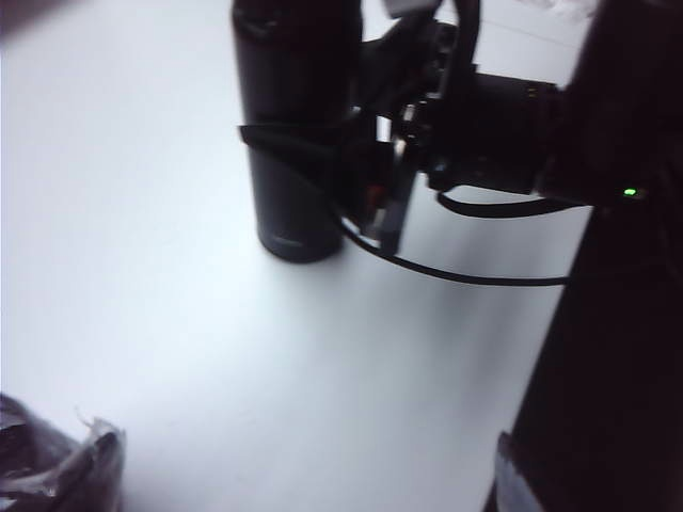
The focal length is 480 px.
**What's the approach-axis offset to the thermos at pixel 292,213 from the fingertips? Tell me briefly.**
Approximately 0.218m.

